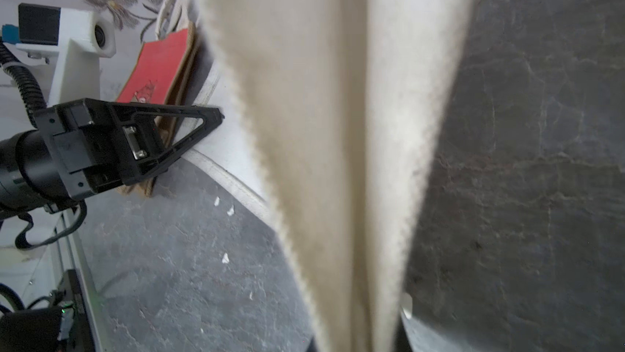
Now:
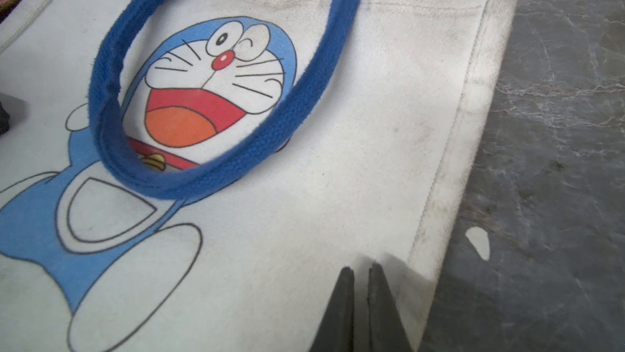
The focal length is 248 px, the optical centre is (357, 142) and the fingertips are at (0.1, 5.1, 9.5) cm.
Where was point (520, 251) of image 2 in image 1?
[432, 317]
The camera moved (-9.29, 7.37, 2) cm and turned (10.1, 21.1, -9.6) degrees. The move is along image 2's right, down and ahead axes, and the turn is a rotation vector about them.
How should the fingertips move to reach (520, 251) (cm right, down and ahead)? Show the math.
In image 1: (432, 317)
Lens distortion: small
Without the rotation = (432, 317) rotated by (-10.1, -21.1, 9.6) degrees = (305, 391)
Shift in x = 305 − 520 = -215 px
Pixels from centre = 305 − 357 = -52 px
Depth = (focal length × move right − pixels from centre × move ahead) / shift = (248 × (-9.29) − (-52) × 2) / (-215) = (-2303.92 − (-104)) / (-215) = -2199.92 / (-215) = 10.2 cm
Right of the camera ≈ 6.7 cm
Down from the camera ≈ 4.2 cm
From the fingertips = (right, down, depth) − fingertips = (6.7, 4.2, 10.2) − (0.1, 5.1, 9.5) = (6.6, -0.9, 0.7) cm
Between the fingers? no
